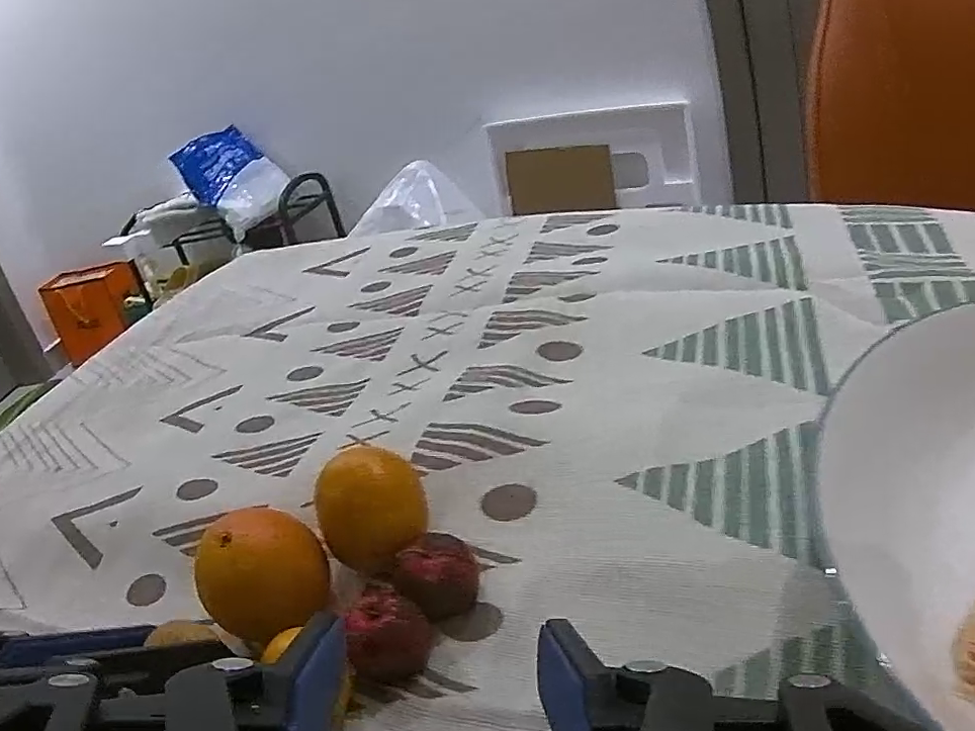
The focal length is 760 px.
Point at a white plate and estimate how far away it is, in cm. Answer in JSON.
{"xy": [954, 429], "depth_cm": 19.3}
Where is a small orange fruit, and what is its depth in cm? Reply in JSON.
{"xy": [369, 492], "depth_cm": 22.1}
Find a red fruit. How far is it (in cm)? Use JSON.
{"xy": [437, 570], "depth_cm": 20.7}
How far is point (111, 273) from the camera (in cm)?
221.5
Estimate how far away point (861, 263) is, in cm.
30.6
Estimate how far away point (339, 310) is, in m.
0.414
